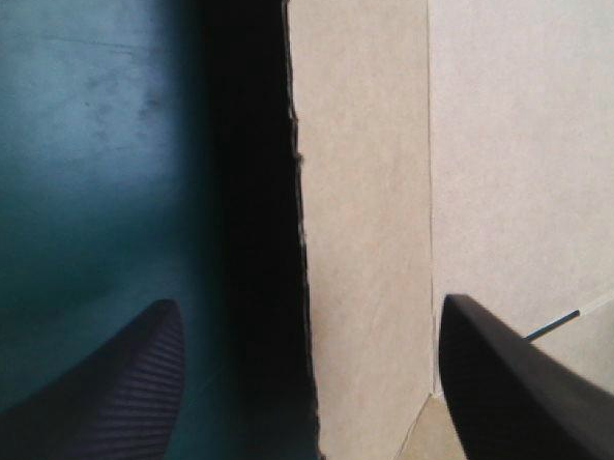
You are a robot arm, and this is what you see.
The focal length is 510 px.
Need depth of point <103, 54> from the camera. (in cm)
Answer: 13.5
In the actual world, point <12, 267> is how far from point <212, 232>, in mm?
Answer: 55
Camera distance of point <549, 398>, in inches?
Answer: 3.0
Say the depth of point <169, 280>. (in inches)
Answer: 6.2
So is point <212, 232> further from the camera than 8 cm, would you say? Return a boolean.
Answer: true
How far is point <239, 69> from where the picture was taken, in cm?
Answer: 15.6
